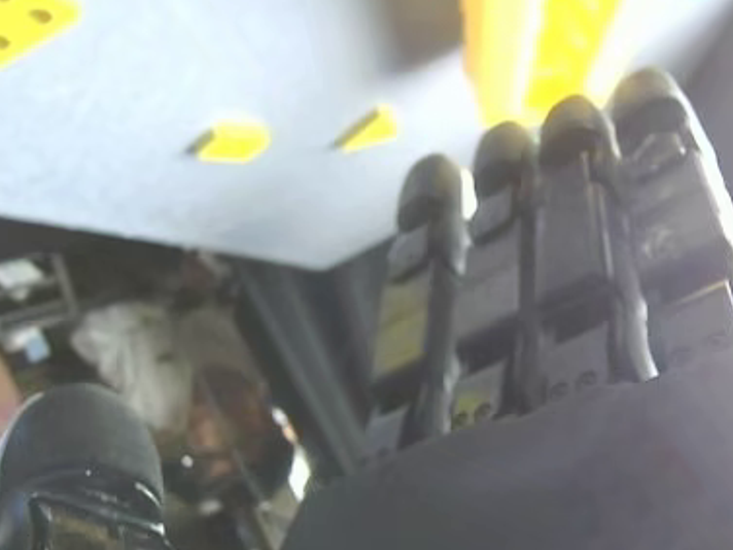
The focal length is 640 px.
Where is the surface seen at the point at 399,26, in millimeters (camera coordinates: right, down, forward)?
(19, -136, 363)

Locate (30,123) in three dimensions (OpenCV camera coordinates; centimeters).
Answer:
(-14.0, -6.3, 30.1)

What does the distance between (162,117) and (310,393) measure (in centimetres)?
51.7

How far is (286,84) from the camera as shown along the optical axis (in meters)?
0.37

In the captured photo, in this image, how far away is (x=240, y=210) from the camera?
493mm

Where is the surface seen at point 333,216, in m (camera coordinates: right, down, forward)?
(-0.029, -0.053, 0.607)

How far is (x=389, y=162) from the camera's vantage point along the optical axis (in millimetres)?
549

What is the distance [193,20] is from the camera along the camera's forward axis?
0.29 meters

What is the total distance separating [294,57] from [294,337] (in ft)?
1.63

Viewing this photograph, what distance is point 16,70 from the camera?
10.63 inches

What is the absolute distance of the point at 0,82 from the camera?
271 millimetres

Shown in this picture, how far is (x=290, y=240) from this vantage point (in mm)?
613

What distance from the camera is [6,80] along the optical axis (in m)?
0.27

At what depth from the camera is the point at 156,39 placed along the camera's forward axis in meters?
0.29

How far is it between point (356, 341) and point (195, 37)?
1.818ft

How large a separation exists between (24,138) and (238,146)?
0.389 feet

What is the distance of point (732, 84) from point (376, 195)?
1.183 feet

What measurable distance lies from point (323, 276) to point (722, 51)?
0.50m
